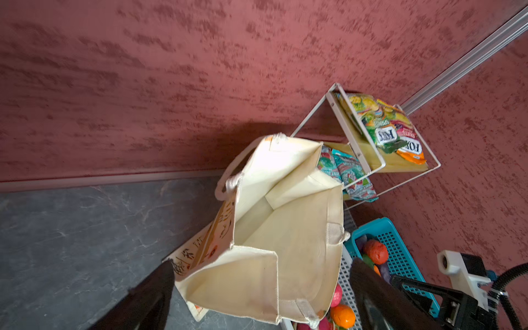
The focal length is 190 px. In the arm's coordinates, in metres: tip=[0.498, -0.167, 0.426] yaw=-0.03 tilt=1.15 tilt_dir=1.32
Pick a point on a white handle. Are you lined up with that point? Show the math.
White handle: pixel (230, 183)
Where the gripper would land if lowered vertically: (174, 300)
Gap right in the picture ≈ 0.018 m
Gap up in the picture ≈ 0.126 m
Picture right, in the arm's axes = (cos(yaw), sin(yaw)) = (cos(-0.03), sin(-0.03)) = (1.000, -0.030)
Picture up, in the arm's axes = (-sin(yaw), cos(yaw)) = (0.030, 1.000)
Move = gap right × picture right + gap up × picture up = 0.018 × (1.000, -0.030) + 0.126 × (0.030, 1.000) = (0.022, 0.125) m
New position = tip + move = (0.498, -0.167) + (0.022, 0.125) = (0.520, -0.042) m
Length of the move = √(0.022² + 0.125²) = 0.127 m
Lined up (within 0.02 m)? 0.127 ≥ 0.02, so no
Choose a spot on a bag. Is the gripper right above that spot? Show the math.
Bag: pixel (257, 266)
Where the gripper would land if lowered vertically: (174, 300)
Gap right in the picture ≈ 0.080 m
Gap up in the picture ≈ 0.031 m
Picture right, in the arm's axes = (cos(yaw), sin(yaw)) = (cos(-0.03), sin(-0.03)) = (1.000, -0.030)
Picture up, in the arm's axes = (-sin(yaw), cos(yaw)) = (0.030, 1.000)
Move = gap right × picture right + gap up × picture up = 0.080 × (1.000, -0.030) + 0.031 × (0.030, 1.000) = (0.081, 0.029) m
New position = tip + move = (0.498, -0.167) + (0.081, 0.029) = (0.579, -0.138) m
Length of the move = √(0.081² + 0.029²) = 0.086 m
Lined up (within 0.02 m)? 0.086 ≥ 0.02, so no
